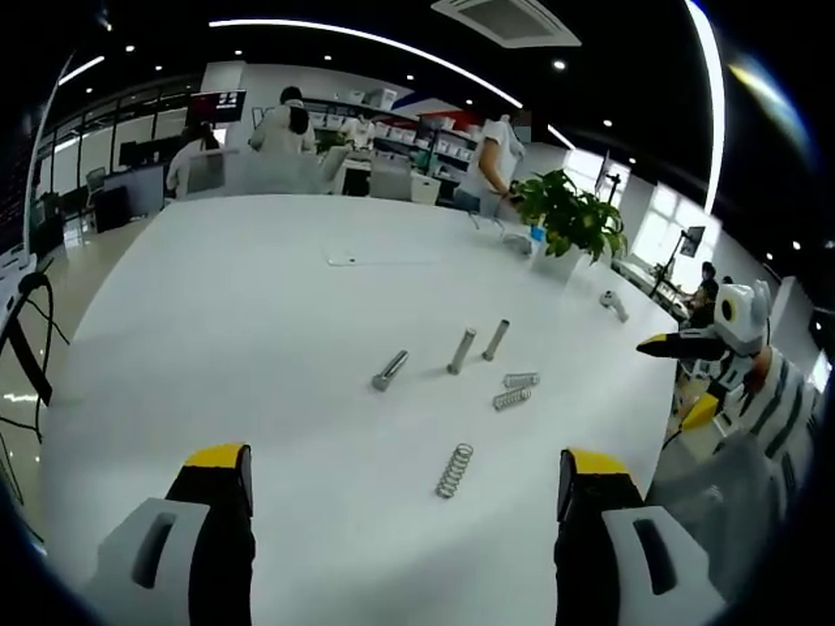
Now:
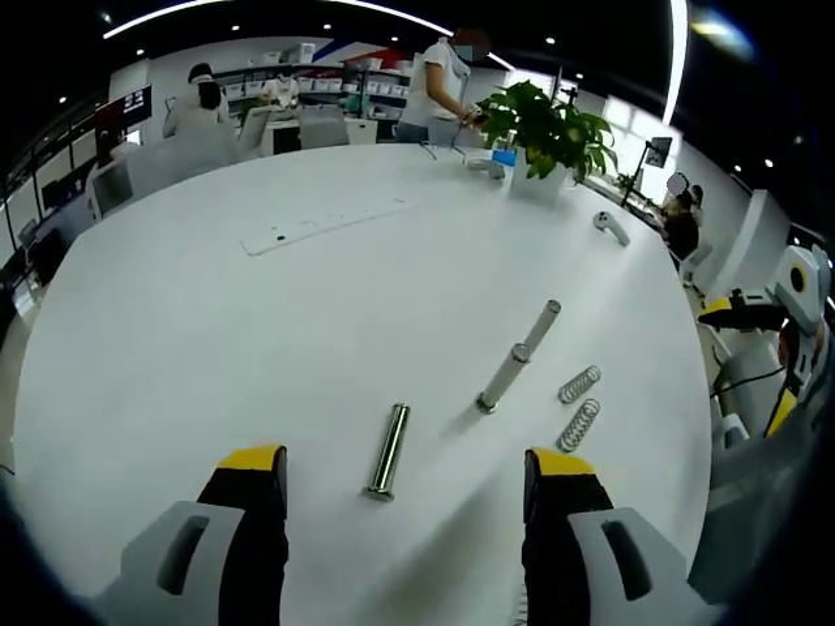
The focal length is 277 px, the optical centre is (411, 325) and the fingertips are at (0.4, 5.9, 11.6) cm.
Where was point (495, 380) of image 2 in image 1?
[457, 353]
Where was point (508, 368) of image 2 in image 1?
[463, 342]
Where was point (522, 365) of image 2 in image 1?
[472, 342]
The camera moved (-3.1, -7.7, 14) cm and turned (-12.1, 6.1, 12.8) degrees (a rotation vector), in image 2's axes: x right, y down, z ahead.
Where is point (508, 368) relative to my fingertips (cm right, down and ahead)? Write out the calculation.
Same point in image 1: (463, 342)
Lens distortion: small
With the camera's turn undone = (463, 342) rotated by (12.1, -6.1, -12.8) degrees = (429, 275)
Disparity in y = 275 - 368 = -93 px
Pixels from centre = 275 - 325 = -50 px
Depth = (focal length * move down - pixels from centre * move ahead) / disparity = (277 * (-7.7) - (-50) * 14) / (-93) = (-2132.9 - (-700)) / (-93) = -1432.9 / (-93) = 15.4 cm
Right of the camera ~ 5.7 cm
Down from the camera ~ 2.5 cm
From the fingertips = (right, down, depth) - fingertips = (5.7, 2.5, 15.4) - (0.4, 5.9, 11.6) = (5.3, -3.4, 3.8) cm
Would the fingertips close on that exact spot? no
